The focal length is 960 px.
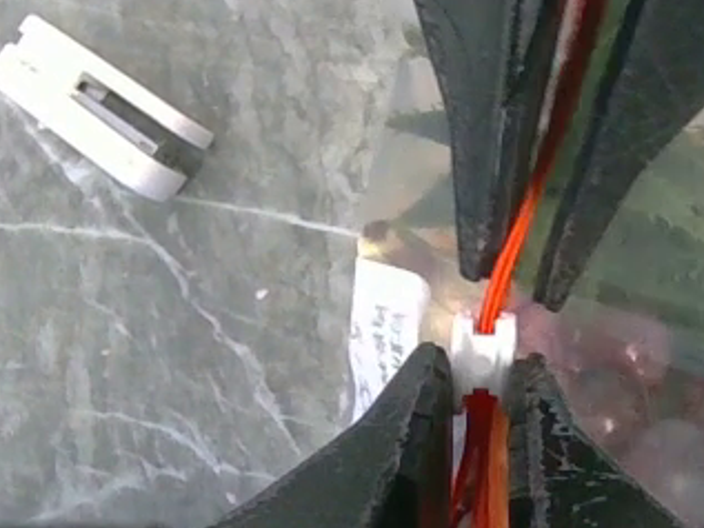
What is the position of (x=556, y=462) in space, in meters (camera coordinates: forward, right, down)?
(0.097, 0.021, 0.020)

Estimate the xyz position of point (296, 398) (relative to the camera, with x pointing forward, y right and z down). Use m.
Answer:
(0.405, -0.021, 0.055)

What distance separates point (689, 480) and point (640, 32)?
0.314 feet

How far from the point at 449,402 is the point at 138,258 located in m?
0.34

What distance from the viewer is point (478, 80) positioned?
0.12 m

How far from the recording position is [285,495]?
0.09 m

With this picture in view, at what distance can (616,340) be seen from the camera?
0.559 ft

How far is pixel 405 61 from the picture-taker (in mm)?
416

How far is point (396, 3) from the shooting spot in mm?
423

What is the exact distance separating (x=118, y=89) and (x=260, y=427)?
0.508 feet

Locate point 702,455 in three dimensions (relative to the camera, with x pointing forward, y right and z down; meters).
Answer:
(0.169, 0.065, 0.036)

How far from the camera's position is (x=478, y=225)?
0.14 metres

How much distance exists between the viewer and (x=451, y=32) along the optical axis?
0.369 feet

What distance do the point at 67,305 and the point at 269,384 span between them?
0.344ft

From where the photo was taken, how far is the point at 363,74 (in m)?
0.42

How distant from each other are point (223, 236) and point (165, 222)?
0.03m

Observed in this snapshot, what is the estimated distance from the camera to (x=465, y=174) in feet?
0.43
